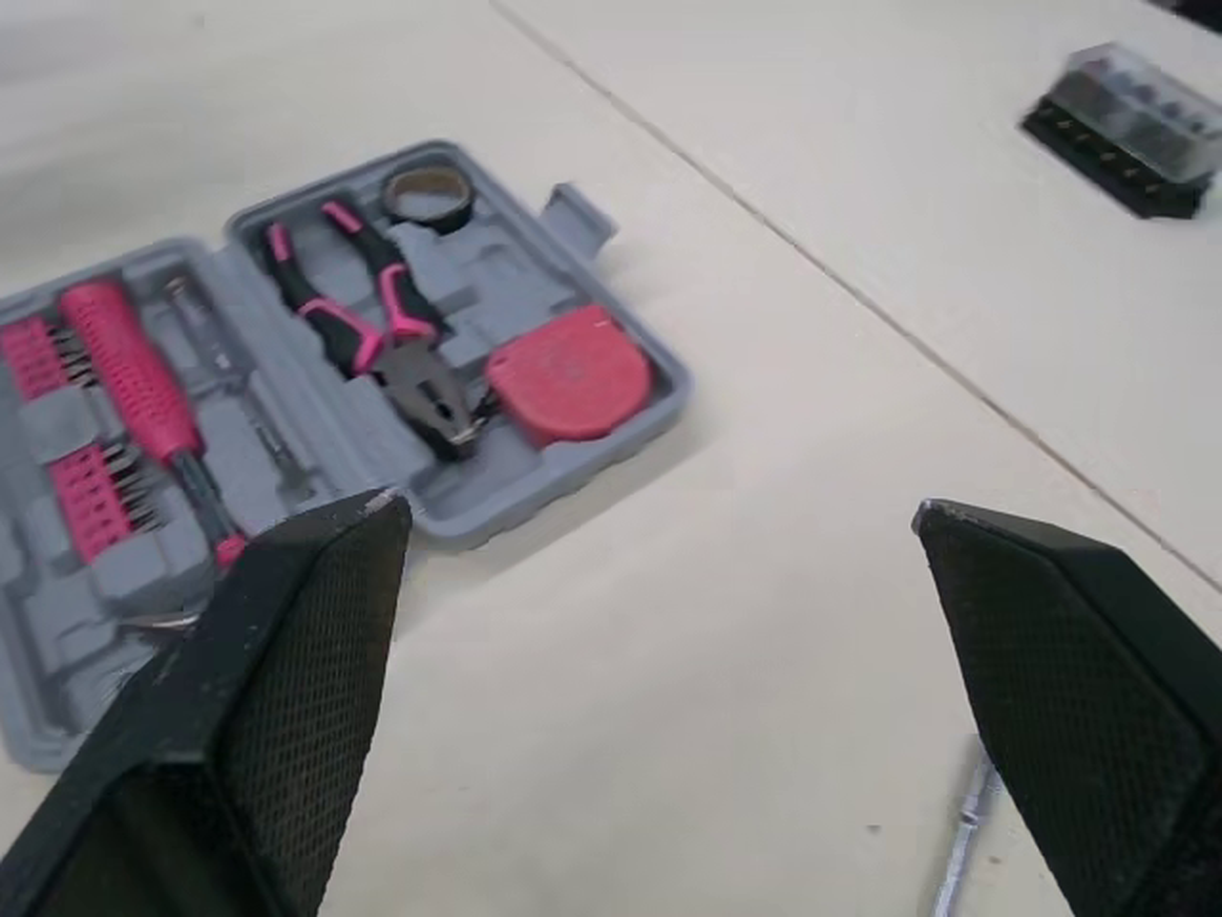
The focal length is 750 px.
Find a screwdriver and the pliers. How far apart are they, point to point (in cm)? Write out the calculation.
Screwdriver: at (138, 381), depth ~ 28.2 cm
Pliers: at (401, 358), depth ~ 29.4 cm
Gap in the image plane ~ 9.7 cm
Depth gap = 29.4 - 28.2 = 1.2 cm
Distance = sqrt(gap in the image plane**2 + depth gap**2) = sqrt(9.7**2 + 1.2**2) = 9.8 cm
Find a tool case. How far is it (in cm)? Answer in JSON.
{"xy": [510, 272], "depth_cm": 33.5}
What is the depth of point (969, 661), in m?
0.092
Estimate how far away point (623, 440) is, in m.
0.275
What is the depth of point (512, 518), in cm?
26.6
